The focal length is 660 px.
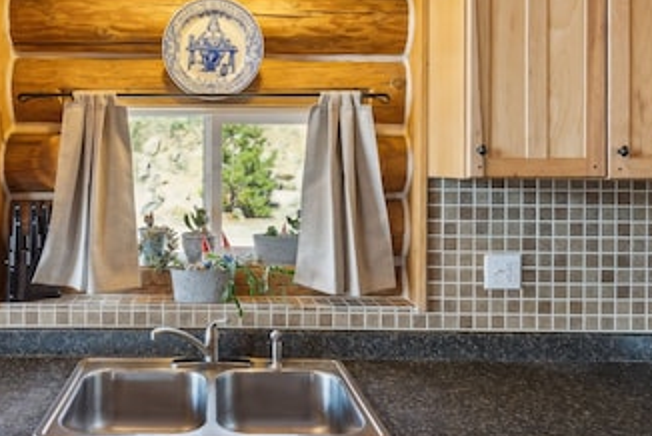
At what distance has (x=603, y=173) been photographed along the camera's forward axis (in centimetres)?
186

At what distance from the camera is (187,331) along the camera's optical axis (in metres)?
2.02

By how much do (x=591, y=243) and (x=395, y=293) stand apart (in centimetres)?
61

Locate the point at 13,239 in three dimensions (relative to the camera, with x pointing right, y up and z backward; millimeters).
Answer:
(-985, -72, -1945)

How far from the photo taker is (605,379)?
2.08 meters

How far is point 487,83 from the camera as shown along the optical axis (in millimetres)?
1775

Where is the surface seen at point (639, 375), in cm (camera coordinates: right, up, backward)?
(87, -43, -214)

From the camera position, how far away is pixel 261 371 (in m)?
1.98

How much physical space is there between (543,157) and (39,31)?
152 centimetres

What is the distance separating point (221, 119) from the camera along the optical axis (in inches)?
85.9

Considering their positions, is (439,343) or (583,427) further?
(439,343)

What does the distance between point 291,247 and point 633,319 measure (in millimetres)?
1058

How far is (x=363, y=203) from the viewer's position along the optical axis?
6.94 feet

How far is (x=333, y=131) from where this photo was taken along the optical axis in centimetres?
208

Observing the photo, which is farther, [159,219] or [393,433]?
[159,219]

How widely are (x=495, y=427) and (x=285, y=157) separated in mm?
1028

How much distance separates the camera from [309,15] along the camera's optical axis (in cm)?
208

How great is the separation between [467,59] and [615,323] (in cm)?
101

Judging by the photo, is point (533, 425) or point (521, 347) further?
point (521, 347)

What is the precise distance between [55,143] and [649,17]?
1.72 m

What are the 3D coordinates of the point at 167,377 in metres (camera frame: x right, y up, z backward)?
(-0.48, -0.47, -1.94)
